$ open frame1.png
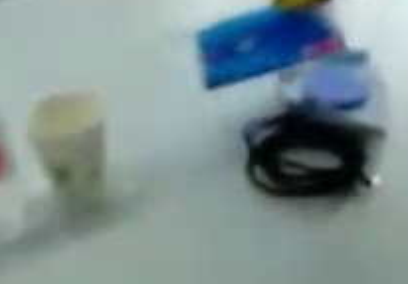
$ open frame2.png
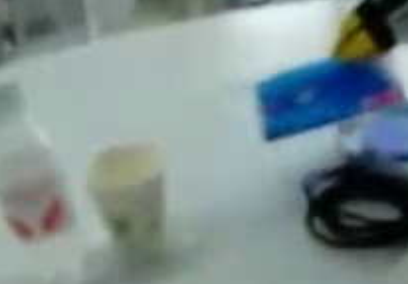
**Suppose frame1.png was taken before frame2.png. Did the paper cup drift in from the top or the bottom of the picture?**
The top

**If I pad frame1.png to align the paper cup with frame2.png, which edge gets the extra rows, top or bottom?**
Top

